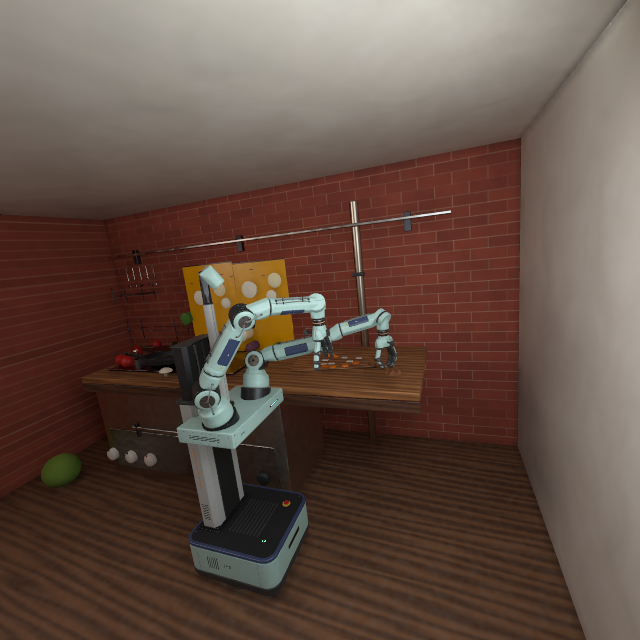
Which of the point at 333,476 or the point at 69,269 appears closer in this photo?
the point at 333,476

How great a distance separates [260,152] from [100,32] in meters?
1.134

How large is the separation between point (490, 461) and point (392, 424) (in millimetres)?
811

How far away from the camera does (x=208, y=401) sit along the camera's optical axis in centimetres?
145.4

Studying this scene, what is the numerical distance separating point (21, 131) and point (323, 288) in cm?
208.1

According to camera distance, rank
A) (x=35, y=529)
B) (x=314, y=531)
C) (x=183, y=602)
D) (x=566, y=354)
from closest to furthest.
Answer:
(x=566, y=354)
(x=183, y=602)
(x=314, y=531)
(x=35, y=529)

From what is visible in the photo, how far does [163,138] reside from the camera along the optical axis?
5.132 ft

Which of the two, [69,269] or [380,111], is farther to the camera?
[69,269]

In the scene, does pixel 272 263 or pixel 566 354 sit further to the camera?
pixel 272 263

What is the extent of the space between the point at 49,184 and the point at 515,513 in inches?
140.35

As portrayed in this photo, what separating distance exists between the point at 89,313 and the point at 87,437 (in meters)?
1.278

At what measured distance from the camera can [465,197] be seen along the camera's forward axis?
2.411 metres

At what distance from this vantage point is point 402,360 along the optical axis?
7.614 feet

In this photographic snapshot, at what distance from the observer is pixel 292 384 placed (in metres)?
2.107

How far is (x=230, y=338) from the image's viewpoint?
4.598ft

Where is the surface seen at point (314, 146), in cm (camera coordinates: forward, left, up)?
(192.7, 3.2, 100.7)

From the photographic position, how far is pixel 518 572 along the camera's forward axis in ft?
5.553

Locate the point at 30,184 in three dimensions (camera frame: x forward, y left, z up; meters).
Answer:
(2.056, 1.792, 0.839)

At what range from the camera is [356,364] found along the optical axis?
7.515 feet

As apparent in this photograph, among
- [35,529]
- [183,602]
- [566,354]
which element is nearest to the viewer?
[566,354]

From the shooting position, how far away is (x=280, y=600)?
5.525 ft

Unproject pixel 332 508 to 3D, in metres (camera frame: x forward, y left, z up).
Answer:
(2.248, -0.085, -1.276)

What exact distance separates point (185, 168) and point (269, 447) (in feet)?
6.238
